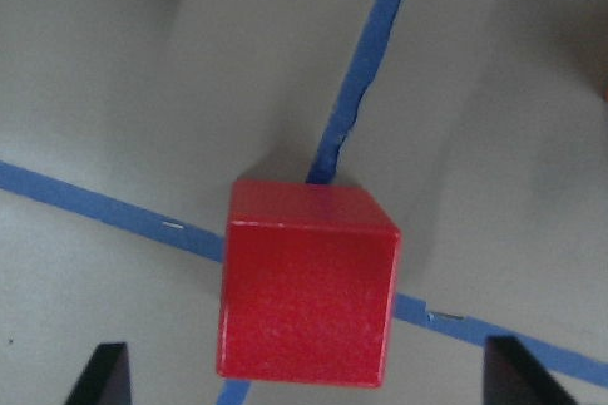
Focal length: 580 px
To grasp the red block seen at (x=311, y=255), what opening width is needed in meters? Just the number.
0.048
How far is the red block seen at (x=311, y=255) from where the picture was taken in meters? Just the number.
0.163
